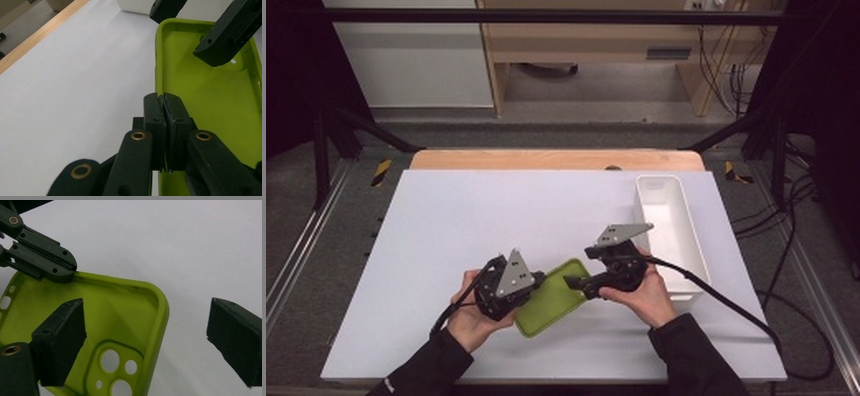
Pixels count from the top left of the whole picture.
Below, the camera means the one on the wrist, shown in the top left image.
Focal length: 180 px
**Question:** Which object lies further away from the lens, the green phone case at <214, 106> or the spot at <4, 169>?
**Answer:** spot at <4, 169>

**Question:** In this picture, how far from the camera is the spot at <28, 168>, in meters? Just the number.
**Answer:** 0.228

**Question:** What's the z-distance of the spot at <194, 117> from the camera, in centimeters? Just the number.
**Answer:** 10.0

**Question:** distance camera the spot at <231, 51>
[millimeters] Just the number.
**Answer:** 91

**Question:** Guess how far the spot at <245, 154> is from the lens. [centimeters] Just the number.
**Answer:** 9.3

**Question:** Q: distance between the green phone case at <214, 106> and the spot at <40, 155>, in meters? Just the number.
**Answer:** 0.222

